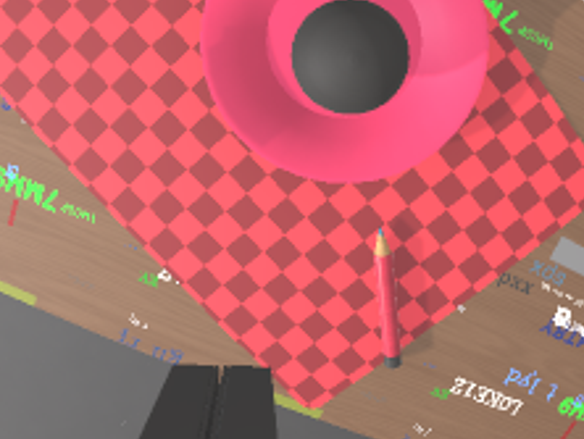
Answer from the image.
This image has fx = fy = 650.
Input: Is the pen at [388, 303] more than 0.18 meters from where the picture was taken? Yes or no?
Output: yes
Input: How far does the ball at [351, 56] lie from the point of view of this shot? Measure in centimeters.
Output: roughly 27.7 centimeters
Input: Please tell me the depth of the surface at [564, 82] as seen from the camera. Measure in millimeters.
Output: roughly 337 millimeters
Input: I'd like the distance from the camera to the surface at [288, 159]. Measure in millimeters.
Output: roughly 335 millimeters
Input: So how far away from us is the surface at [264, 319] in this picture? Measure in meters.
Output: roughly 0.384 meters
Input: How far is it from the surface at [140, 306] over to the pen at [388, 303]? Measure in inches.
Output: roughly 5.8 inches
